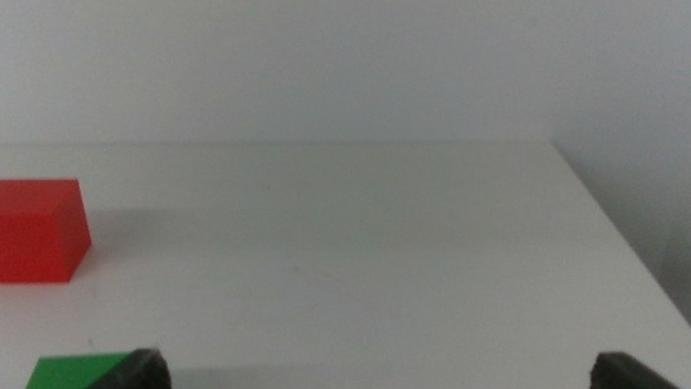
### The point at (x=188, y=343) is it farther from camera than the point at (x=128, y=118)?
no

### Find which of the point at (x=581, y=194) and the point at (x=61, y=247) lies farther from the camera.
the point at (x=581, y=194)

### Checking: how far is the point at (x=658, y=214) from my camera right now? A rough figure will do. Spell it out.
twenty-eight inches

### Distance of the point at (x=66, y=287) from the lens? A rough figure will do. Spell it out.
seventeen inches

### Camera-to-point at (x=60, y=287) range? A rough figure will do. Spell it out.
seventeen inches

